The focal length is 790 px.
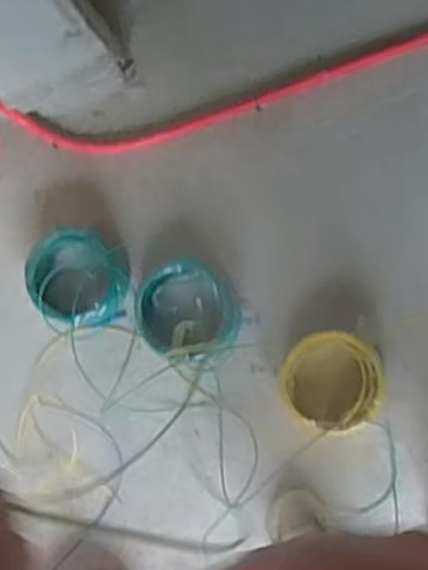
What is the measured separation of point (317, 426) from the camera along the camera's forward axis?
4.213 ft

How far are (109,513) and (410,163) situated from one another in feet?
2.684

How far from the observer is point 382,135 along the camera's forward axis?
1.400m

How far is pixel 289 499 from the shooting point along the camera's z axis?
1.328 meters

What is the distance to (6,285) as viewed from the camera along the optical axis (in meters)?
1.500

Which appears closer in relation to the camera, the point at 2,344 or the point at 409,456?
the point at 409,456

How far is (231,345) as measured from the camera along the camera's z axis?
1366mm

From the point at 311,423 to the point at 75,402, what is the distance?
1.374 feet

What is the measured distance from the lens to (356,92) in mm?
1417

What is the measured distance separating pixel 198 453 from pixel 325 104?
0.652 metres

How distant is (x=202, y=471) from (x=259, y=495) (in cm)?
12.2

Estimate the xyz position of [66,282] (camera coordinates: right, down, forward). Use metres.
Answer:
(-0.264, -0.003, 1.407)

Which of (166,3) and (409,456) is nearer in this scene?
(409,456)

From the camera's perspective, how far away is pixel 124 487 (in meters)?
1.411

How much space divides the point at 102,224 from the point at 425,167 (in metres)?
0.588

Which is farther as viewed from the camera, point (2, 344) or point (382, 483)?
point (2, 344)

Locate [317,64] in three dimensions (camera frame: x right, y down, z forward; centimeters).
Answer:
(18.5, -39.2, 145.8)

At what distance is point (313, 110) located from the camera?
1.411 metres

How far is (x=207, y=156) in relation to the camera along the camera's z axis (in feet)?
4.705

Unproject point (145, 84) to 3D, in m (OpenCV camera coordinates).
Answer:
(-0.126, -0.365, 1.483)

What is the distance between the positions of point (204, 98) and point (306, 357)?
1.738 feet
